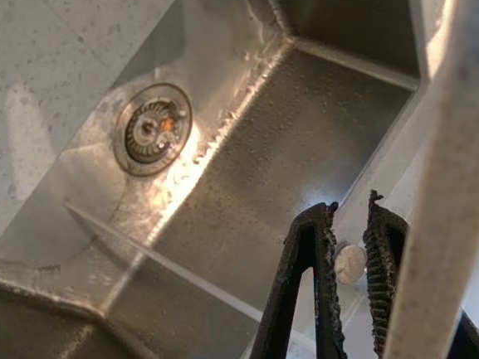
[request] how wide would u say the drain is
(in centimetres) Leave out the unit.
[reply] 11.8
